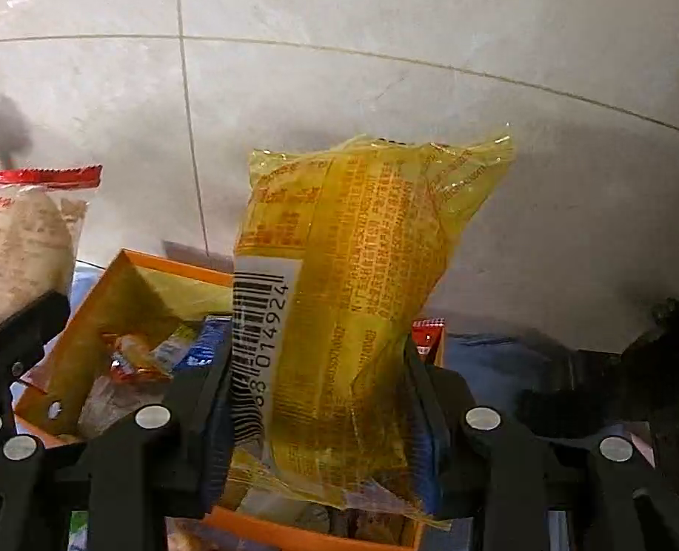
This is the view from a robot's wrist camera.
I want to know how far the yellow snack packet near (355, 291) is from the camera. Roughly is fine.
9 centimetres

whether the spot at pixel (487, 359) is farther from the viewer than the orange box near (302, 538)
Yes

From where the camera stands, is the spot at pixel (272, 203) or the spot at pixel (155, 318) closer?
The spot at pixel (272, 203)

For the spot at pixel (2, 337) and the spot at pixel (650, 78), which is farther from the camera?
The spot at pixel (650, 78)

Tell me the distance from the viewpoint to the spot at pixel (549, 318). Roughly is fine.
46 centimetres

Say the depth of the spot at pixel (529, 10). Roughly is fine.
25 centimetres

Estimate how far the yellow snack packet near (355, 291) lies from the orange box near (302, 538) in the physical scene. Roughly is fine.
27 centimetres

